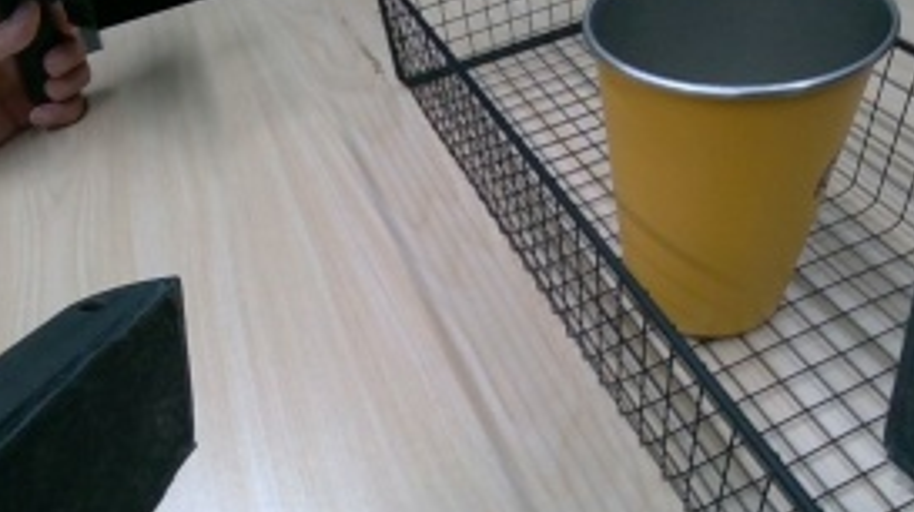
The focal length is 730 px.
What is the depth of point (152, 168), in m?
0.403
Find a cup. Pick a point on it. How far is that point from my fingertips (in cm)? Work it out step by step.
Where the fingertips would meet: at (521, 290), depth ≈ 11.2 cm
Cup: at (731, 122), depth ≈ 18.8 cm
Ahead = object depth − fingertip depth = 18.8 − 11.2 = 7.6 cm
Right of the fingertips ≈ 6.0 cm
Down from the fingertips ≈ -3.9 cm
Distance = √(ahead² + right² + down²) = √(7.6² + 6.0² + (-3.9)²) = 10.4 cm
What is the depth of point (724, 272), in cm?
23.6
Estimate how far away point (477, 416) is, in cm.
25.9
